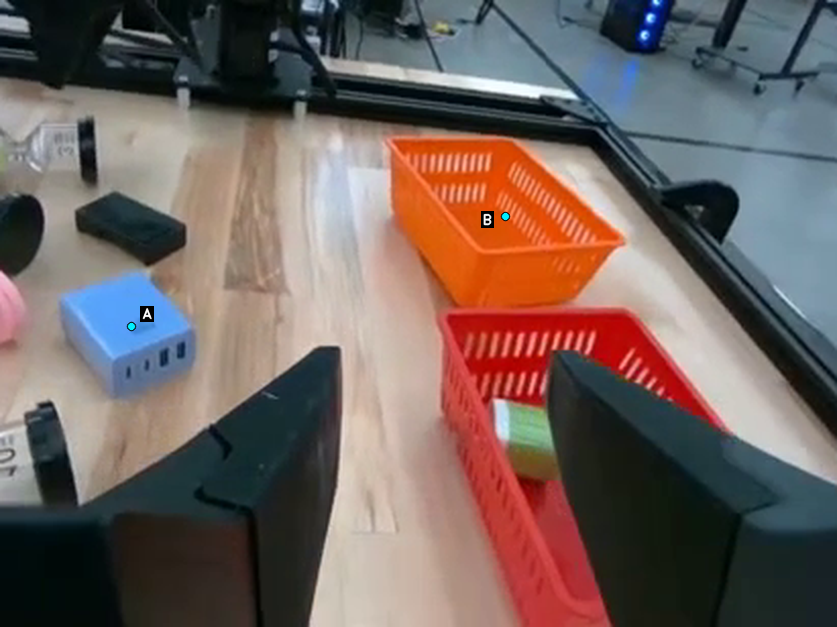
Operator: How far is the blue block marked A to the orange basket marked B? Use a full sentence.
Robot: The estimated distance from the orange basket marked B to the blue block marked A is 30.7 centimetres.
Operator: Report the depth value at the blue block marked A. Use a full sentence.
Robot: The distance from the camera to the blue block marked A is 32.1 centimetres.
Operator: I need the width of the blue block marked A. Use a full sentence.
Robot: For the blue block marked A, the width is 5.1 centimetres.
